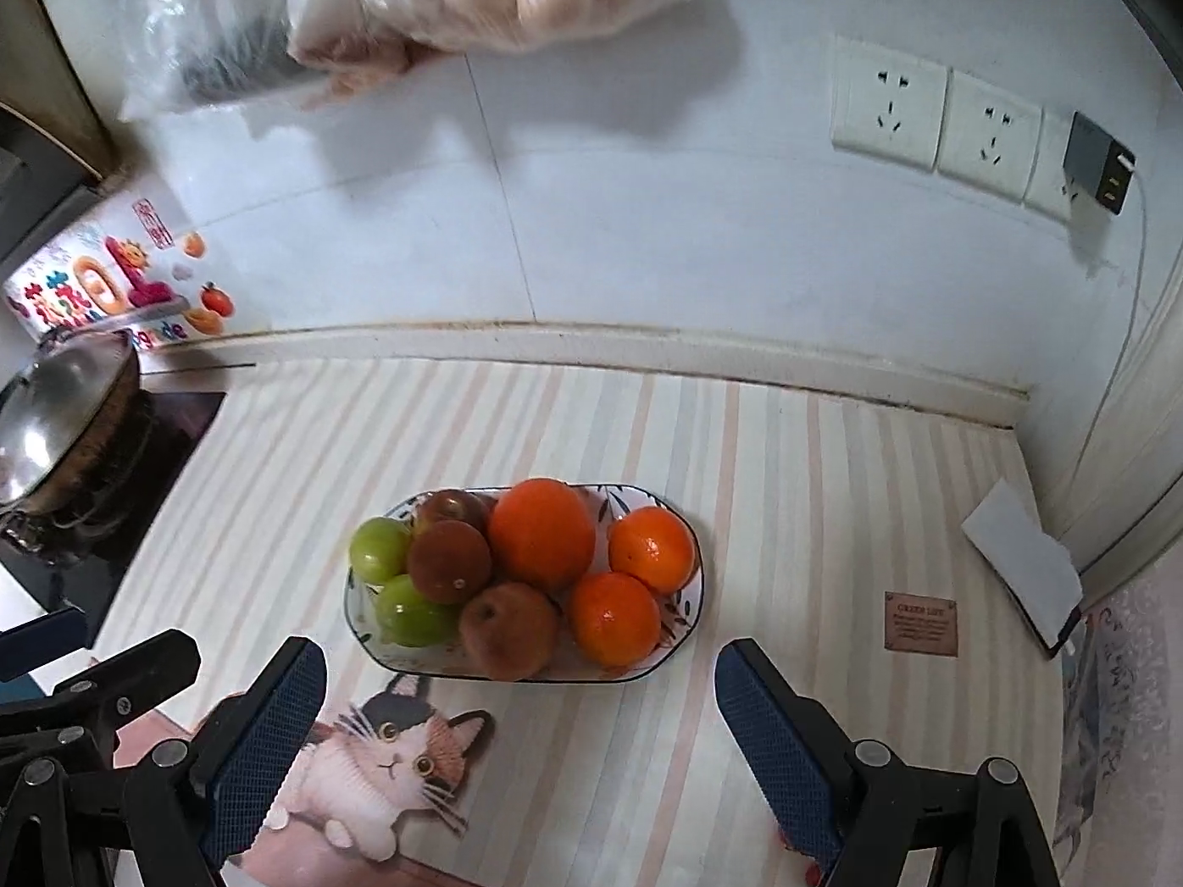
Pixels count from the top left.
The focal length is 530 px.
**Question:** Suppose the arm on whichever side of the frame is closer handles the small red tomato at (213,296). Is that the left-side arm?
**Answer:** yes

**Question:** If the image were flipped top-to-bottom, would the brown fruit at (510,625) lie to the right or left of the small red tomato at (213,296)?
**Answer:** right

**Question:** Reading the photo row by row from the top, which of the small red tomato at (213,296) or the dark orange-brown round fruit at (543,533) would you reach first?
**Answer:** the small red tomato

